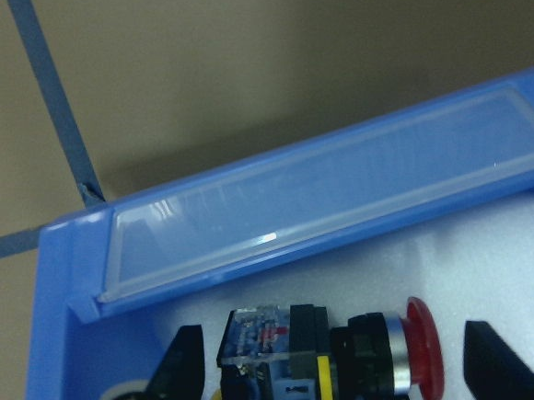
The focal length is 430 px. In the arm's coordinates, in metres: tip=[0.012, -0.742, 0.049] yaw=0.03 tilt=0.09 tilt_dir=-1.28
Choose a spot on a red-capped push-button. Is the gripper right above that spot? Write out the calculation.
Red-capped push-button: pixel (368, 363)
Going straight down, the gripper lands at: (330, 333)
Error right in the image ≈ 0.012 m
Error up in the image ≈ -0.003 m
Image right, in the arm's axes = (cos(yaw), sin(yaw)) = (cos(0.03), sin(0.03)) = (1.000, 0.030)
Image up, in the arm's axes = (-sin(yaw), cos(yaw)) = (-0.030, 1.000)
Move = error right × image right + error up × image up = 0.012 × (1.000, 0.030) + (-0.003) × (-0.030, 1.000) = (0.012, -0.003) m
New position = tip + move = (0.012, -0.742) + (0.012, -0.003) = (0.024, -0.745) m
Distance to move = √(0.012² + (-0.003)²) = 0.012 m
Lined up (within 0.02 m)? 0.012 < 0.02, so yes
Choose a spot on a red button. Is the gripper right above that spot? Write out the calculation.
Red button: pixel (418, 360)
Going straight down, the gripper lands at: (330, 333)
Error right in the image ≈ 0.029 m
Error up in the image ≈ -0.003 m
Image right, in the arm's axes = (cos(yaw), sin(yaw)) = (cos(0.03), sin(0.03)) = (1.000, 0.030)
Image up, in the arm's axes = (-sin(yaw), cos(yaw)) = (-0.030, 1.000)
Move = error right × image right + error up × image up = 0.029 × (1.000, 0.030) + (-0.003) × (-0.030, 1.000) = (0.029, -0.002) m
New position = tip + move = (0.012, -0.742) + (0.029, -0.002) = (0.041, -0.744) m
Distance to move = √(0.029² + (-0.002)²) = 0.029 m
Lined up (within 0.02 m)? 0.029 ≥ 0.02, so no
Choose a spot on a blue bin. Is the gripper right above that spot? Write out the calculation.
Blue bin: pixel (54, 325)
Going straight down, the gripper lands at: (330, 333)
Error right in the image ≈ -0.087 m
Error up in the image ≈ 0.019 m
Image right, in the arm's axes = (cos(yaw), sin(yaw)) = (cos(0.03), sin(0.03)) = (1.000, 0.030)
Image up, in the arm's axes = (-sin(yaw), cos(yaw)) = (-0.030, 1.000)
Move = error right × image right + error up × image up = -0.087 × (1.000, 0.030) + 0.019 × (-0.030, 1.000) = (-0.088, 0.016) m
New position = tip + move = (0.012, -0.742) + (-0.088, 0.016) = (-0.076, -0.726) m
Distance to move = √((-0.088)² + 0.016²) = 0.089 m
Lined up (within 0.02 m)? 0.089 ≥ 0.02, so no
